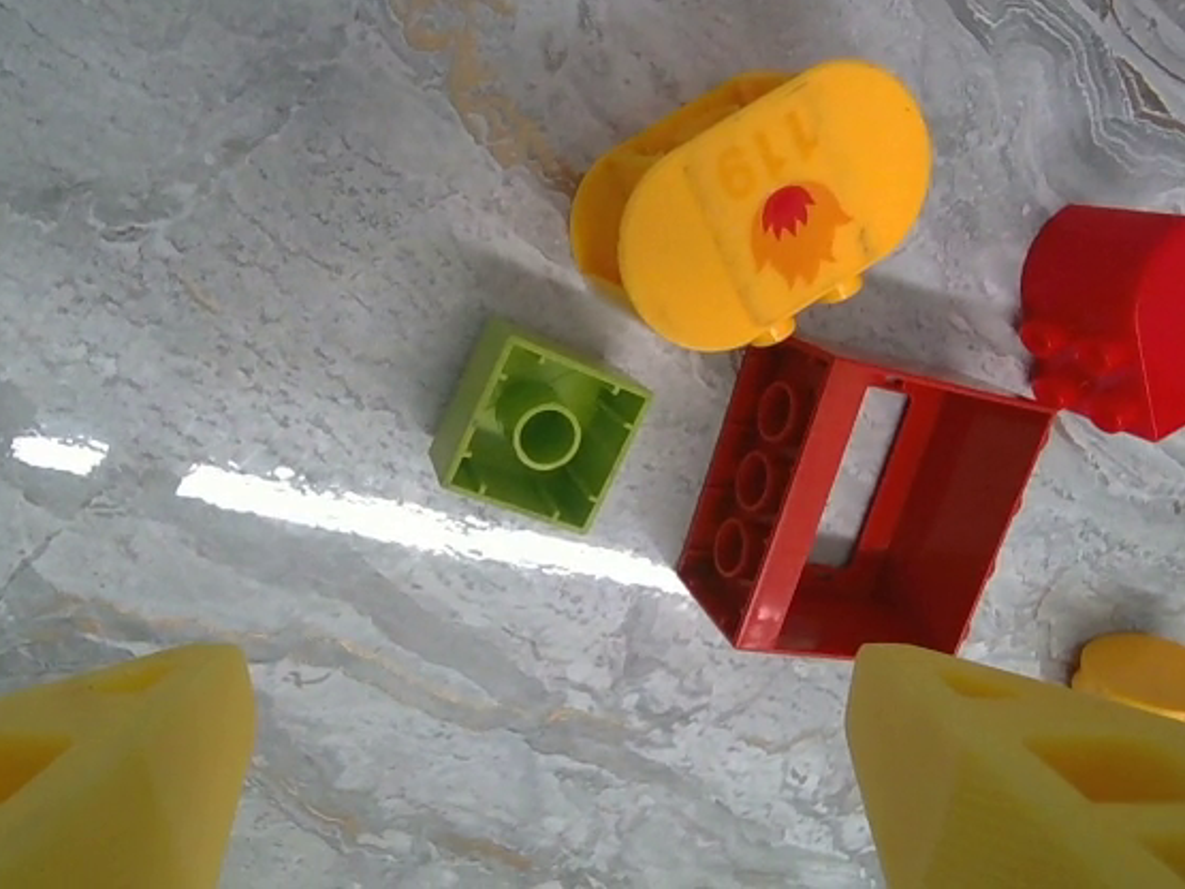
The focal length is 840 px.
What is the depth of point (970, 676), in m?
0.08
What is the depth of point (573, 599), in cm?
19.7
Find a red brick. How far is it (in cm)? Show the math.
Pixel: (1115, 317)
Endpoints: (1114, 210), (1114, 432)
Size in the image = 432 - 210 = 222 px
Physical size ≈ 5.0 cm
Depth = focal length × physical size / size in the image = 840 × 5.0 / 222 = 18.9 cm
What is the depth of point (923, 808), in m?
0.08
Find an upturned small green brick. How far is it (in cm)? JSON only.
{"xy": [543, 426], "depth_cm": 16.5}
